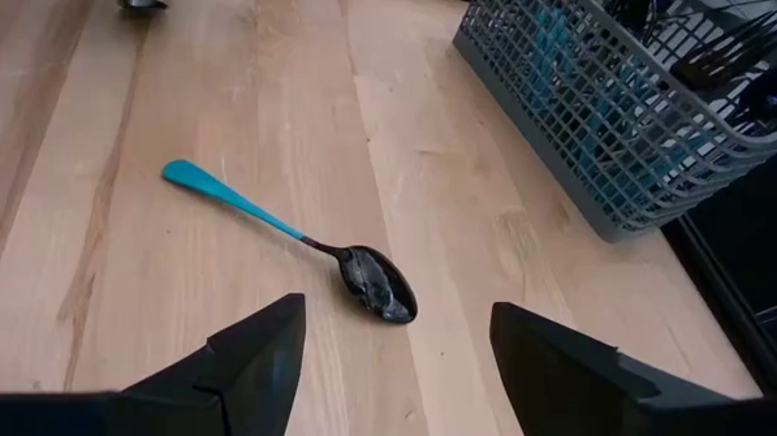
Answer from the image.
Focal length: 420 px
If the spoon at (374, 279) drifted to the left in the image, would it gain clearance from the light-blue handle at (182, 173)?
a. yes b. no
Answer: b
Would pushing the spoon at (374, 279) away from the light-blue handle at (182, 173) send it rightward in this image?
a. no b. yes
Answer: b
